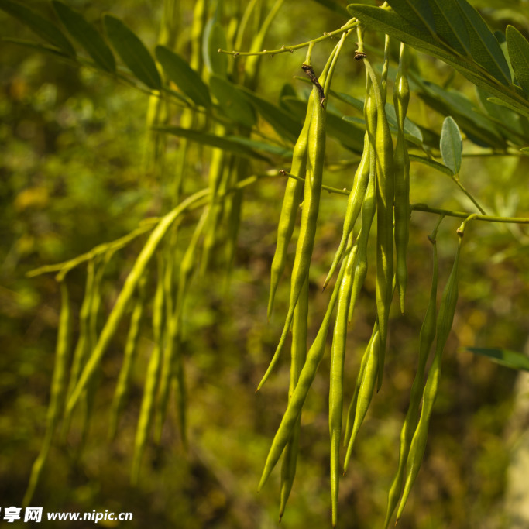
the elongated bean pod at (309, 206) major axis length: 13.0 centimetres
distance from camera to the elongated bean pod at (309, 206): 23.9 centimetres
